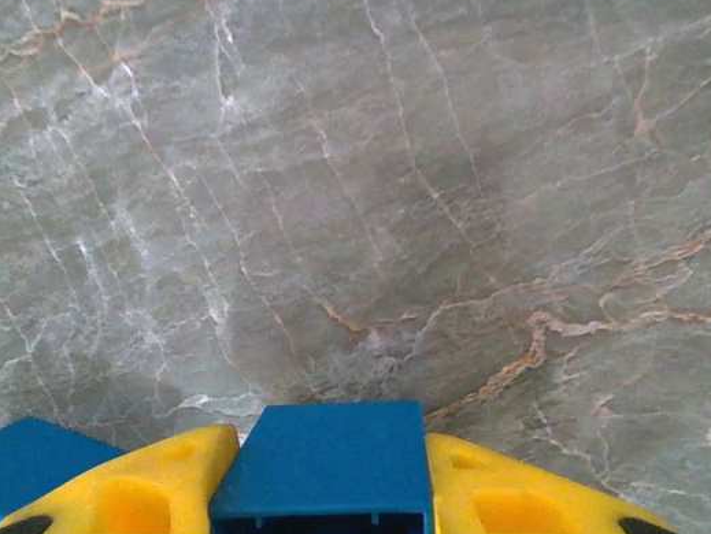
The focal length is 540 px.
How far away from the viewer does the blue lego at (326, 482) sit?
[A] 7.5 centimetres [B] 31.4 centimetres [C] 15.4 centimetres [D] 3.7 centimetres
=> [A]
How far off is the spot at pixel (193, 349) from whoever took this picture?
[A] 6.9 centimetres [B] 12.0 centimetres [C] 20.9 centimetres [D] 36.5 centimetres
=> [B]
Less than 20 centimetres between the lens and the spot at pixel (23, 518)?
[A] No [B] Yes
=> [B]
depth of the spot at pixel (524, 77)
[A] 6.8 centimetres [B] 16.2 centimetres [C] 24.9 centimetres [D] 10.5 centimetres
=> [D]
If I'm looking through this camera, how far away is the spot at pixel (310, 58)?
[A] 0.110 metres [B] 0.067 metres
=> [A]
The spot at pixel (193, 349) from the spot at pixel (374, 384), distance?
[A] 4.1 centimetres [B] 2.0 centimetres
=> [A]
